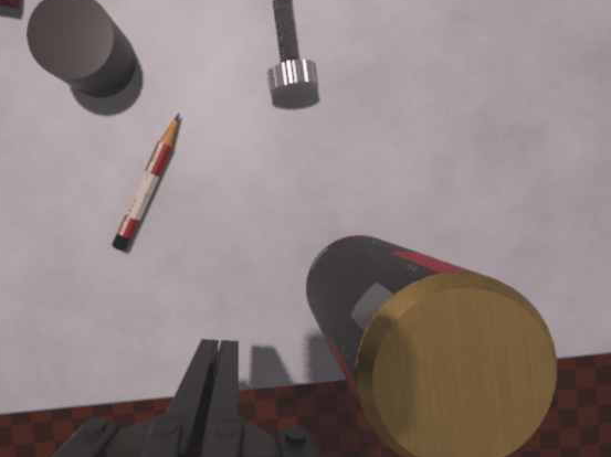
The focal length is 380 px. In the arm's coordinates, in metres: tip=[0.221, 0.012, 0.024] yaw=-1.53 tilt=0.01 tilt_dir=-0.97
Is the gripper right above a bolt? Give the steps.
Bolt: pixel (292, 71)
Where the gripper would land: (232, 295)
Offset right in the image ≈ 0.026 m
Offset up in the image ≈ 0.133 m
Image right, in the arm's axes = (cos(yaw), sin(yaw)) = (cos(-1.53), sin(-1.53)) = (0.041, -0.999)
Image up, in the arm's axes = (-sin(yaw), cos(yaw)) = (0.999, 0.041)
Move = offset right · image right + offset up · image up = 0.026 · (0.041, -0.999) + 0.133 · (0.999, 0.041) = (0.134, -0.021) m
Goal = tip + move = (0.221, 0.012) + (0.134, -0.021) = (0.355, -0.009) m
Length of the move = √(0.134² + (-0.021)²) = 0.136 m
Lined up (within 0.02 m)? 0.136 ≥ 0.02, so no
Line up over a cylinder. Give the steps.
Cylinder: pixel (81, 44)
Where the gripper would land: (232, 295)
Offset right in the image ≈ -0.084 m
Offset up in the image ≈ 0.137 m
Image right, in the arm's axes = (cos(yaw), sin(yaw)) = (cos(-1.53), sin(-1.53)) = (0.041, -0.999)
Image up, in the arm's axes = (-sin(yaw), cos(yaw)) = (0.999, 0.041)
Move = offset right · image right + offset up · image up = -0.084 · (0.041, -0.999) + 0.137 · (0.999, 0.041) = (0.133, 0.090) m
Goal = tip + move = (0.221, 0.012) + (0.133, 0.090) = (0.354, 0.102) m
Length of the move = √(0.133² + 0.090²) = 0.161 m
Already lined up (within 0.02 m)? 0.161 ≥ 0.02, so no
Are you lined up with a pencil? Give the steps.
Pencil: pixel (145, 188)
Where the gripper would land: (232, 295)
Offset right in the image ≈ -0.055 m
Offset up in the image ≈ 0.065 m
Image right, in the arm's axes = (cos(yaw), sin(yaw)) = (cos(-1.53), sin(-1.53)) = (0.041, -0.999)
Image up, in the arm's axes = (-sin(yaw), cos(yaw)) = (0.999, 0.041)
Move = offset right · image right + offset up · image up = -0.055 · (0.041, -0.999) + 0.065 · (0.999, 0.041) = (0.063, 0.058) m
Goal = tip + move = (0.221, 0.012) + (0.063, 0.058) = (0.284, 0.070) m
Length of the move = √(0.063² + 0.058²) = 0.086 m
Lined up (within 0.02 m)? 0.086 ≥ 0.02, so no
